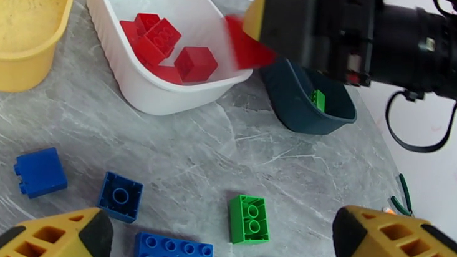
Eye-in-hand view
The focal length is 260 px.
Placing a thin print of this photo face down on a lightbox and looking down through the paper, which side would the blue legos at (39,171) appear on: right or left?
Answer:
right
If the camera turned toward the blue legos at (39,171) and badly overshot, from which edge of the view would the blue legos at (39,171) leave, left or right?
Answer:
right
